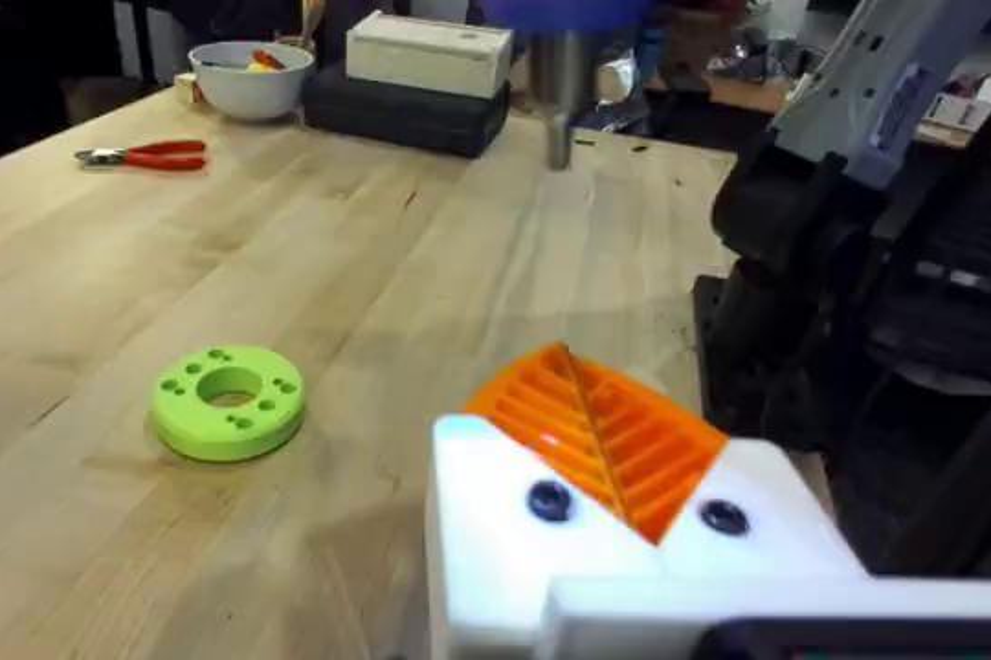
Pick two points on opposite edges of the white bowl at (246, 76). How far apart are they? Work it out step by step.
Physical span ≈ 12.7 cm
Edges: (197, 80), (303, 80)
Span in pixels = 303 - 197 = 106 px
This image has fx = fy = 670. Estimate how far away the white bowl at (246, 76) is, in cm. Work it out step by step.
Depth = focal length * physical span / span in pixels = 670 * 12.7 / 106 = 80.3 cm
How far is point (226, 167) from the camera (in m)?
0.725
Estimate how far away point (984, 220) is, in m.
1.093
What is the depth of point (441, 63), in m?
0.784
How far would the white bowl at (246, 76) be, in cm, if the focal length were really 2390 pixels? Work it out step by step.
Depth = focal length * physical span / span in pixels = 2390 * 12.7 / 106 = 286.3 cm
